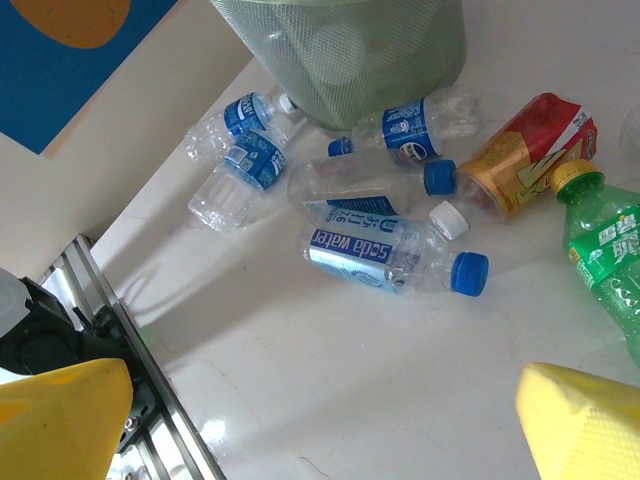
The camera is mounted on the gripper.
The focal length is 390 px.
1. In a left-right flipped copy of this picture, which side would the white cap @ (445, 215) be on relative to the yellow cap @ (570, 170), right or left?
right
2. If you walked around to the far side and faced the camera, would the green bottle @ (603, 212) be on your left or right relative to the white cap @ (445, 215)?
left
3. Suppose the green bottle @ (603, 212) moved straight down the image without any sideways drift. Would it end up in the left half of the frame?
no
